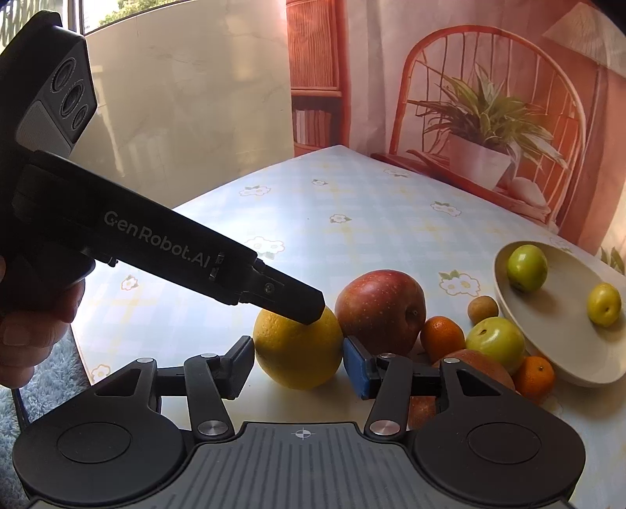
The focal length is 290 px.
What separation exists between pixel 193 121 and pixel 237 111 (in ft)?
0.506

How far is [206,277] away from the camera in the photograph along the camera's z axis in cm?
8.4

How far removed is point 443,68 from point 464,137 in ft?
0.490

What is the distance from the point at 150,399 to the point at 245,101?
39.63 inches

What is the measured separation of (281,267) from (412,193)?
25.6 centimetres

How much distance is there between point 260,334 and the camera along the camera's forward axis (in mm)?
138

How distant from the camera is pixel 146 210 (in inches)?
2.72

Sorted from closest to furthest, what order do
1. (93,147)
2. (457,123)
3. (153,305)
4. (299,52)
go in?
(153,305) → (457,123) → (299,52) → (93,147)

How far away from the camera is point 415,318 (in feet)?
0.579

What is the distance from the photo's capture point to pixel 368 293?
17.7 centimetres

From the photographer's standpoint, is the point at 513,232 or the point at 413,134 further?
the point at 413,134

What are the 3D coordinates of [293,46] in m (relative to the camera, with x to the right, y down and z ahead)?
(-0.016, -0.602, 0.598)

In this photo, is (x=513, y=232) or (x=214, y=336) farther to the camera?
(x=513, y=232)

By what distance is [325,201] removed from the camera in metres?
0.389

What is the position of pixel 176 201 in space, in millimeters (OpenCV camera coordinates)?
(-455, -272, 995)

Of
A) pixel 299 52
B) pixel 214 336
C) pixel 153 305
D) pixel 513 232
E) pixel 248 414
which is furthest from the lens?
pixel 299 52

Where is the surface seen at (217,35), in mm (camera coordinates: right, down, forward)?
(-262, -763, 675)

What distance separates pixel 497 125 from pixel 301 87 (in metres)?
0.502

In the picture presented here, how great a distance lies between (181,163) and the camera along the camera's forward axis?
926mm

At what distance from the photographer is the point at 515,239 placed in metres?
0.315

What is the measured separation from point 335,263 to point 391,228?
98mm

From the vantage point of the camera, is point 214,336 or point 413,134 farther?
point 413,134

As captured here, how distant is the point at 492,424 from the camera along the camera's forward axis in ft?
0.167
